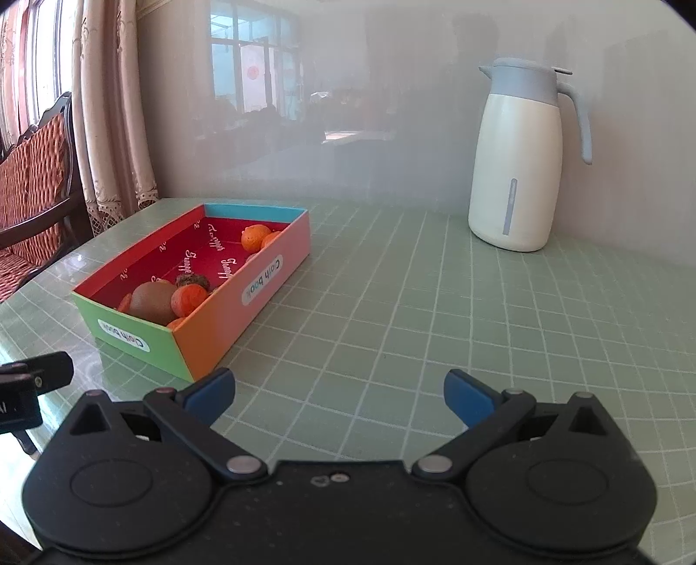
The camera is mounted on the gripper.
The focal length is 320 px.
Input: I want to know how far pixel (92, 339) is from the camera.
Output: 27.1 centimeters
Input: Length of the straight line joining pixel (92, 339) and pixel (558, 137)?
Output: 61.1 centimeters
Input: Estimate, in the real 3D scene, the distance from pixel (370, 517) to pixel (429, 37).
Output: 58.3 centimeters
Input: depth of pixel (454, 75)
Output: 40.9 centimeters
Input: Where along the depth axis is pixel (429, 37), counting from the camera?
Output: 38.4 centimeters
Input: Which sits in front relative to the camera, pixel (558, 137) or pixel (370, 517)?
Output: pixel (370, 517)
